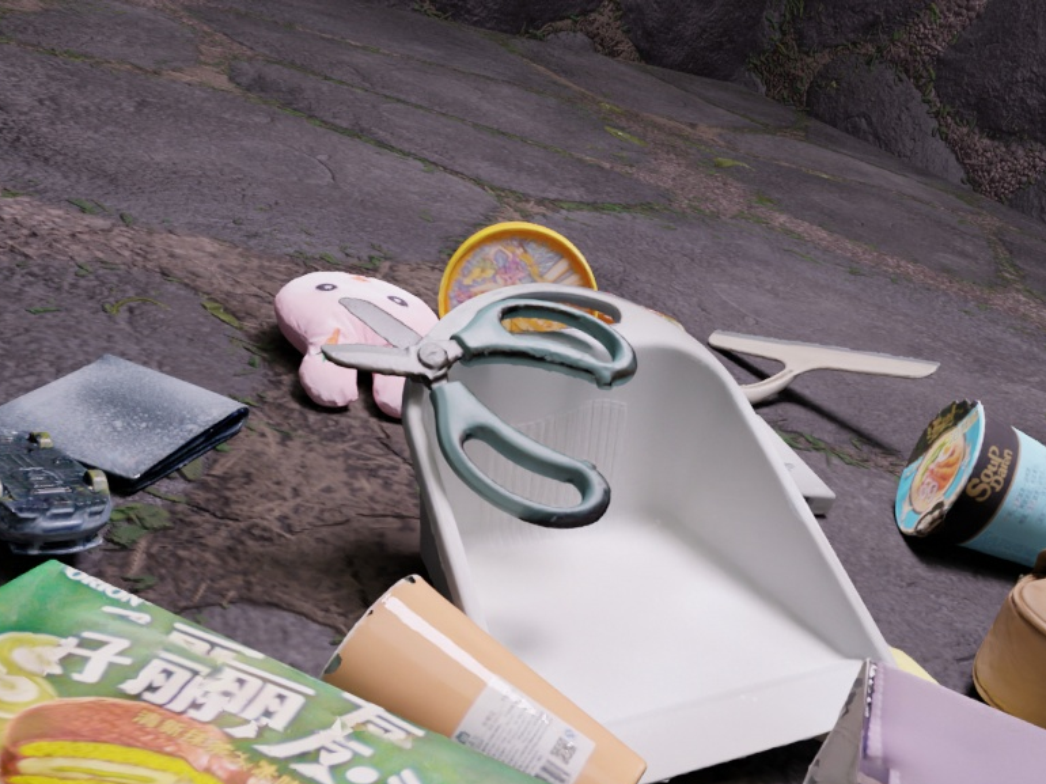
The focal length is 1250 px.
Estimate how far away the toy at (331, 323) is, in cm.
87.1
